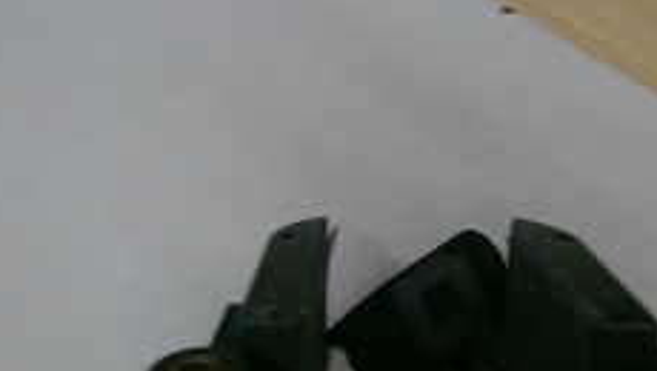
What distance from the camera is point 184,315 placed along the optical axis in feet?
0.388

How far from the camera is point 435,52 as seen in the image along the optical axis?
15.0 centimetres

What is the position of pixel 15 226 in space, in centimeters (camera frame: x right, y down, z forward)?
(-6.5, 0.9, 13.2)

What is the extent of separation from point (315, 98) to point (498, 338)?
0.070 m

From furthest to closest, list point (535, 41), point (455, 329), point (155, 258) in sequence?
point (535, 41)
point (155, 258)
point (455, 329)

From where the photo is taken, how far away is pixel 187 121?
0.472ft

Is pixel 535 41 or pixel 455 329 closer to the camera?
pixel 455 329

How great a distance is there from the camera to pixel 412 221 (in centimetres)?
12.6

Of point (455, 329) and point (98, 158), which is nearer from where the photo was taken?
point (455, 329)

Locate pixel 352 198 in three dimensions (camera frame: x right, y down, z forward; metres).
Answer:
(0.005, 0.003, 0.130)

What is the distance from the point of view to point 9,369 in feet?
0.377

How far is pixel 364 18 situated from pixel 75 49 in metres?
0.072

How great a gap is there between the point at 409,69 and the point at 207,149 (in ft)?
0.166

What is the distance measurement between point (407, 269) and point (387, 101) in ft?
0.153

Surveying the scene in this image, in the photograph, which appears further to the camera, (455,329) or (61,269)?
(61,269)

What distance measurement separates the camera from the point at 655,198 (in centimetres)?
12.5

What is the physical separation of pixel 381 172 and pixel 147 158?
5.2cm

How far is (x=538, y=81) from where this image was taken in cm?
14.3

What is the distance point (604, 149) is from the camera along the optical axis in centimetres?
13.2

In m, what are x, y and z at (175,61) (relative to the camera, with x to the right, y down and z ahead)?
(-0.037, -0.030, 0.154)

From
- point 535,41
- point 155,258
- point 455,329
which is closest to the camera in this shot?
point 455,329

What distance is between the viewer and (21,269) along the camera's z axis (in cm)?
12.6
